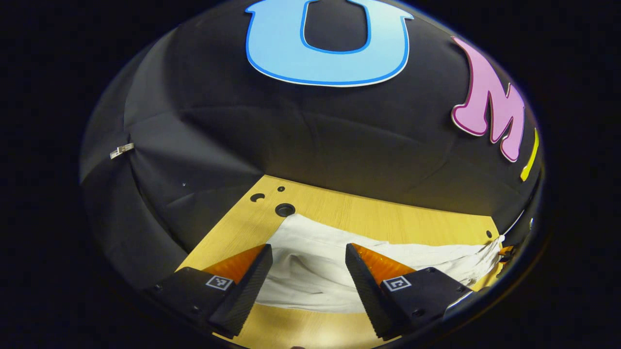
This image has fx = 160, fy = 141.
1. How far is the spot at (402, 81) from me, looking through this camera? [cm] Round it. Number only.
17
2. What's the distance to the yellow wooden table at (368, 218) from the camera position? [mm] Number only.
400
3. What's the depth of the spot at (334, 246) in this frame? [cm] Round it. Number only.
31
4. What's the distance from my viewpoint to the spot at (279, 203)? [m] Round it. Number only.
0.43
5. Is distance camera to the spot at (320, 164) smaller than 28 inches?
Yes.
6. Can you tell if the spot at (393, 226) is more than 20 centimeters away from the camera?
Yes.
